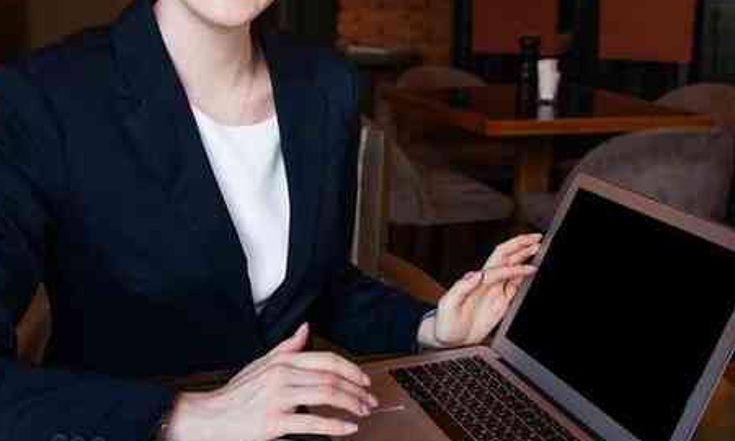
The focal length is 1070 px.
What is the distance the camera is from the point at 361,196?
7.09 ft

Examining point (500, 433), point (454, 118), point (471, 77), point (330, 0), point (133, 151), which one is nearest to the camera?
point (500, 433)

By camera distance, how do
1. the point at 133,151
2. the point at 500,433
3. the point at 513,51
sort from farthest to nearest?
the point at 513,51
the point at 133,151
the point at 500,433

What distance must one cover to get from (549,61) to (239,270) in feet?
8.22

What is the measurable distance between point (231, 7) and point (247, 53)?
4.1 inches

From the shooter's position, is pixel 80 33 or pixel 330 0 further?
pixel 330 0

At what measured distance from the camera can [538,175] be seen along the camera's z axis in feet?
12.4

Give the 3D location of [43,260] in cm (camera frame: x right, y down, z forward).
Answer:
(-39, 5, 134)

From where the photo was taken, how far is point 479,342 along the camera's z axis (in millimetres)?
1264

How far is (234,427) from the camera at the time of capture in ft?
3.23

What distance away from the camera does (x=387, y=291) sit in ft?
4.95

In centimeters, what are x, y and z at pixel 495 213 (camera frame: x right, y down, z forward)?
(43, -2, 360)

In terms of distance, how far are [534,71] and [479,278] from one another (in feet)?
9.20

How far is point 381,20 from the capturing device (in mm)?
6339

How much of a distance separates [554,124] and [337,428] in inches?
94.1

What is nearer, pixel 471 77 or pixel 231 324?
pixel 231 324

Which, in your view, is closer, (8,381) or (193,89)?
(8,381)

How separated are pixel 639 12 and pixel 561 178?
151cm

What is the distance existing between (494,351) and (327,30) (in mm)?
6778

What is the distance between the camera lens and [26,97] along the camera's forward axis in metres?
1.30

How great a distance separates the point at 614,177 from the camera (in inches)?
113

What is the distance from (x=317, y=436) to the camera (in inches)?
40.9

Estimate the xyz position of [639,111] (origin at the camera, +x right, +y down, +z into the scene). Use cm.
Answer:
(90, -36, 348)
